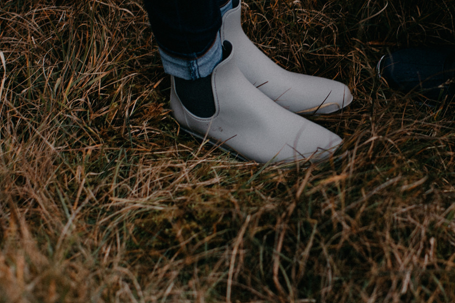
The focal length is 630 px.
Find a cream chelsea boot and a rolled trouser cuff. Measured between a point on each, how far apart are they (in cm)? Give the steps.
Cream chelsea boot: at (253, 120), depth ~ 103.0 cm
Rolled trouser cuff: at (192, 61), depth ~ 95.0 cm
Difference in the image plane ~ 12.5 cm
Depth difference = 103.0 - 95.0 = 8.0 cm
Total distance = sqrt(difference in the image plane**2 + depth difference**2) = sqrt(12.5**2 + 8.0**2) = 14.8 cm
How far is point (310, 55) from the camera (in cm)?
123.8
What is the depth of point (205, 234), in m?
0.920
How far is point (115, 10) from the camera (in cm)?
122.4
